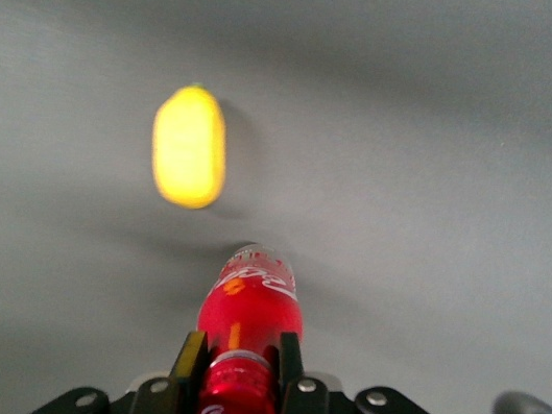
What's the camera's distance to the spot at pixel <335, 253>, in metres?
Approximately 0.322 metres.
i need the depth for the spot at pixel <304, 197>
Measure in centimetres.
Depth: 31.7 centimetres.
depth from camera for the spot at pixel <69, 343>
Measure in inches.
Close to 13.0 inches.
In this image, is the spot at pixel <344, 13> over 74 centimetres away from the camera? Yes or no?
no
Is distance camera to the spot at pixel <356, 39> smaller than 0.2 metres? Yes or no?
no
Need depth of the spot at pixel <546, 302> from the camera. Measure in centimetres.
The spot at pixel <546, 302> sits about 32.7 centimetres away.
